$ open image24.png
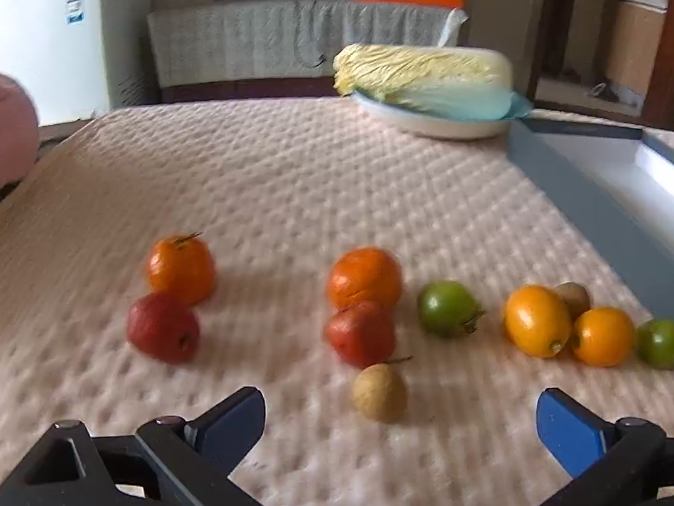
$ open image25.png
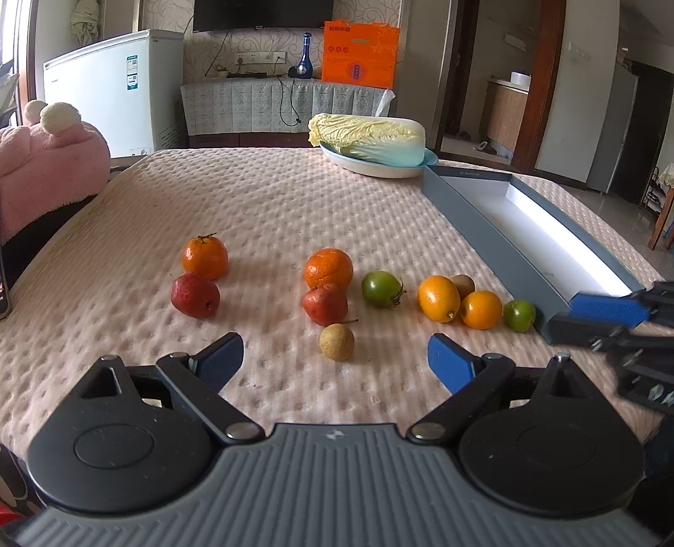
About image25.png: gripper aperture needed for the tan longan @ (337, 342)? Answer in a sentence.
The span of the tan longan @ (337, 342) from edge to edge is 2.3 centimetres.
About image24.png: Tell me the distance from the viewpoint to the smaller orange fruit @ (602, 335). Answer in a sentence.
The smaller orange fruit @ (602, 335) has a depth from the camera of 21.4 centimetres.
